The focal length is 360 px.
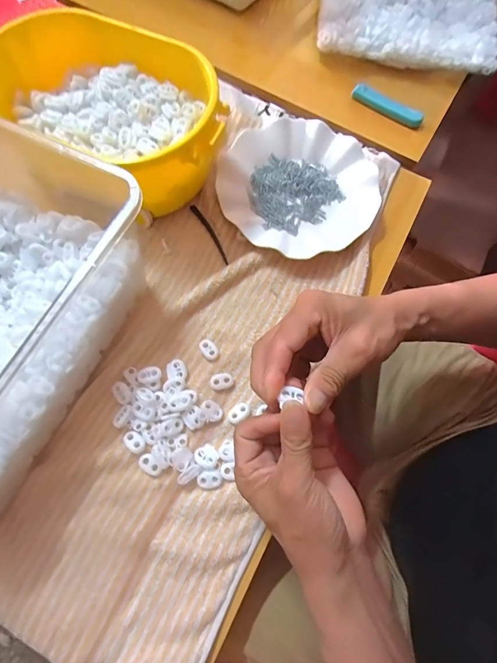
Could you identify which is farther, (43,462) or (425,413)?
(425,413)

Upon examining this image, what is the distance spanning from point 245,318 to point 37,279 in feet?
0.652

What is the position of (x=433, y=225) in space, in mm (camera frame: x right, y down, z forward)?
(660, -379, 1262)

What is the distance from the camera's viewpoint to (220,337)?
1.205ft

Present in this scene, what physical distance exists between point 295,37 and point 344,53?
0.104 m

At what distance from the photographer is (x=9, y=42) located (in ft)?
1.202

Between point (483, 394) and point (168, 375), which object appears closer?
point (168, 375)

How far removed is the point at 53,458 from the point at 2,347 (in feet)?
0.353

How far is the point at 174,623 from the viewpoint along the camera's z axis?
0.949ft

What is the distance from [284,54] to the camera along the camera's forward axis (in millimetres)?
522

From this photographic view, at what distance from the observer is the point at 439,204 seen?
3.942 ft

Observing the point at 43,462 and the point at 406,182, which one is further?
the point at 406,182

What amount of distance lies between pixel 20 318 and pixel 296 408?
0.242 meters

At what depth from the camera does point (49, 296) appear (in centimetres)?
30.8

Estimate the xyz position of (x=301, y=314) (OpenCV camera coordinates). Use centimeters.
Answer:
(3.9, -1.3, 26.3)

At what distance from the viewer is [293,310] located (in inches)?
10.57

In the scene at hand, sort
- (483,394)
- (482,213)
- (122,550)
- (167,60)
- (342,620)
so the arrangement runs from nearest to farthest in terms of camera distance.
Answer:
(342,620) < (122,550) < (167,60) < (483,394) < (482,213)

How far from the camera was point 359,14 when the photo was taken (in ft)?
1.639

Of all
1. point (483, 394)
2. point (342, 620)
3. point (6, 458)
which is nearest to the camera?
point (342, 620)

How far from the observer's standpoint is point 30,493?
1.028 feet

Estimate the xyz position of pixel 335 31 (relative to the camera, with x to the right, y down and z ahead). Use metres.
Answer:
(0.120, -0.411, 0.487)

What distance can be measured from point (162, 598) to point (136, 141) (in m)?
0.420

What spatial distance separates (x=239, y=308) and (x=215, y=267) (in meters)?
0.059
